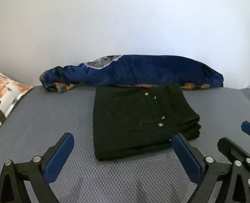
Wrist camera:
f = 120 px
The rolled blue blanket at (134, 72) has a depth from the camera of 39 cm.
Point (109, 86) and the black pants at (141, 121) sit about 20 cm from each other.
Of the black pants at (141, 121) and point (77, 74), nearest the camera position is the black pants at (141, 121).
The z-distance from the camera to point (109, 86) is 42 cm.
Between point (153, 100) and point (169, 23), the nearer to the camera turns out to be point (153, 100).
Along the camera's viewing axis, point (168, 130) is 25 cm out.
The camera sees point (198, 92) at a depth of 43 cm.
